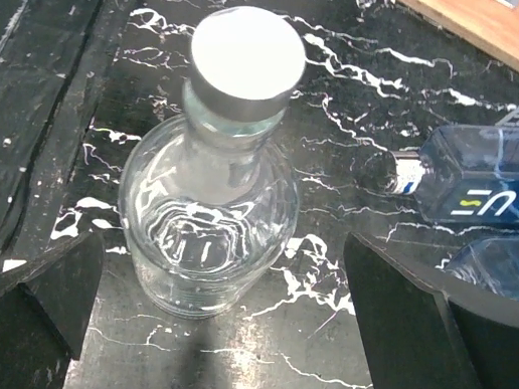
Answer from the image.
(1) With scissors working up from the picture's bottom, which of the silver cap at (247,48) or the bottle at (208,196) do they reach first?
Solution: the bottle
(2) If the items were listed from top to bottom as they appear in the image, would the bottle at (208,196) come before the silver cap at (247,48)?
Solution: no
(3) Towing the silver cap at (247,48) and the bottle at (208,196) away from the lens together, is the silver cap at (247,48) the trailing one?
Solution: yes
